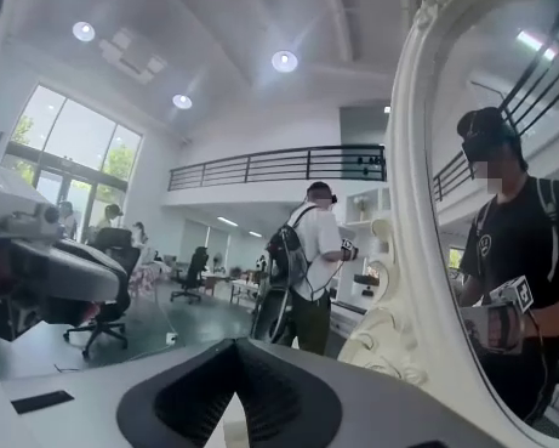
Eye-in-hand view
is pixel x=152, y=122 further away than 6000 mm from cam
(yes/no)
No
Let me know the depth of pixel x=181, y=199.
408.6 cm
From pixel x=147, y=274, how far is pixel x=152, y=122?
423.8 cm
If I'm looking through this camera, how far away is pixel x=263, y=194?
346.8 cm
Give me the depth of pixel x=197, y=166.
413.6 cm
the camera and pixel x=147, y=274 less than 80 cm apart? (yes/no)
No
